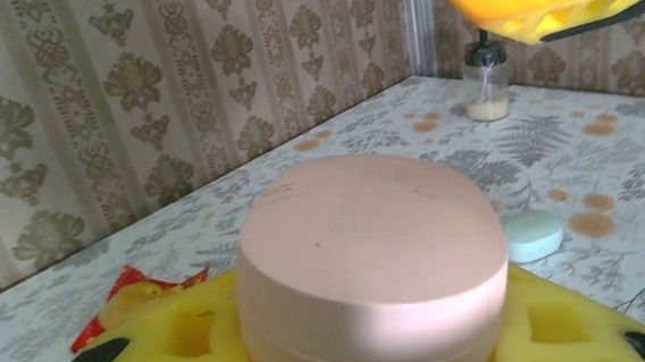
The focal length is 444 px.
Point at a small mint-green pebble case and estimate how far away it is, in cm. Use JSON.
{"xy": [533, 237], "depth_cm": 37.1}
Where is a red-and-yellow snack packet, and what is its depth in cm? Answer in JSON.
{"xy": [126, 298], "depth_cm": 36.8}
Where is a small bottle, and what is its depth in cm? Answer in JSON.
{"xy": [487, 83], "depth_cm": 64.1}
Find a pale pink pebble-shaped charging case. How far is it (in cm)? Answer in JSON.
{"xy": [375, 260], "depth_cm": 5.3}
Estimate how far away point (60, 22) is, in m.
0.465
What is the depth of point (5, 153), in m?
0.444
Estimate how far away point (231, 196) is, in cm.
56.2
